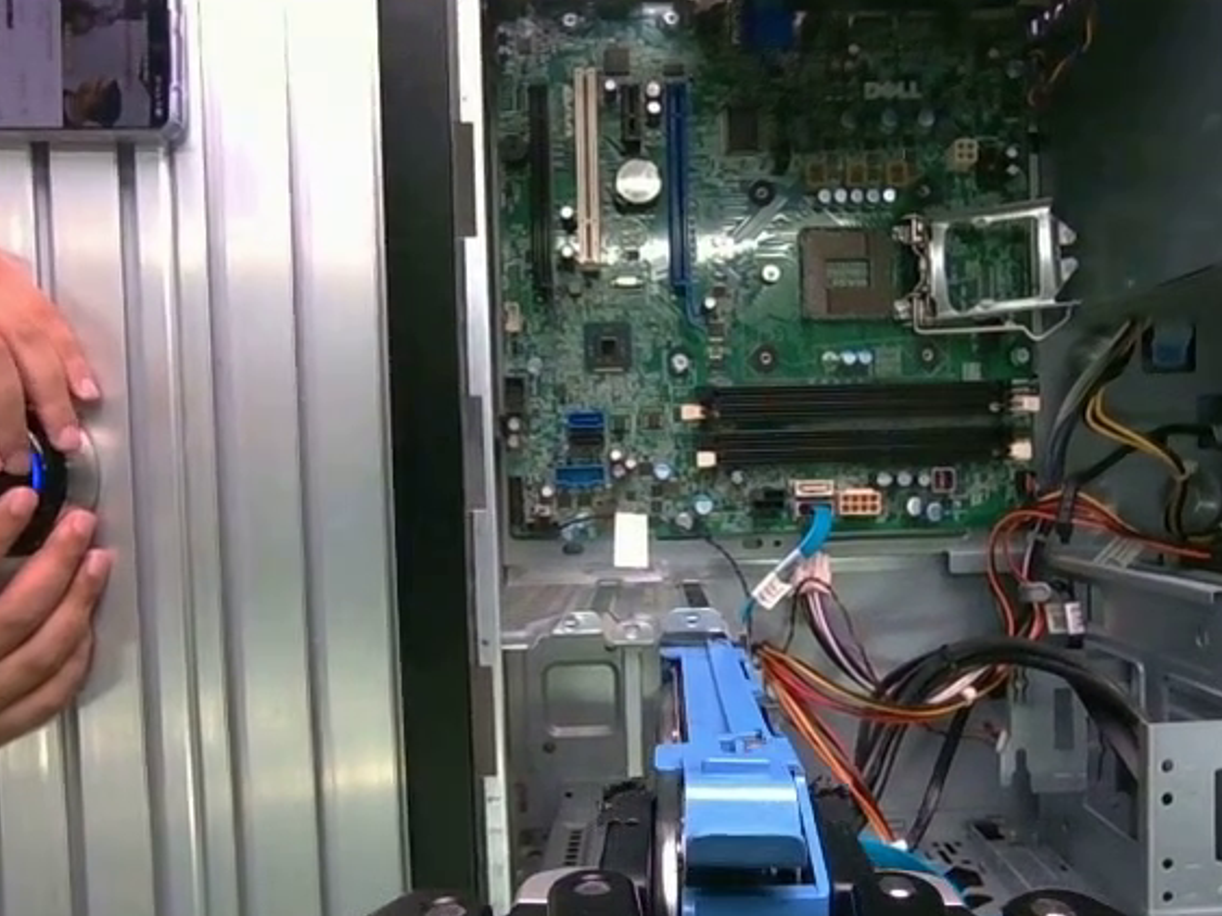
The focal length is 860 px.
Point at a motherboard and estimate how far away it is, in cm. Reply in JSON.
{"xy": [721, 370], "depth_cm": 39.1}
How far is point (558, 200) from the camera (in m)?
0.382
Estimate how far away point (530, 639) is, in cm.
25.5
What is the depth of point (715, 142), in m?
0.388
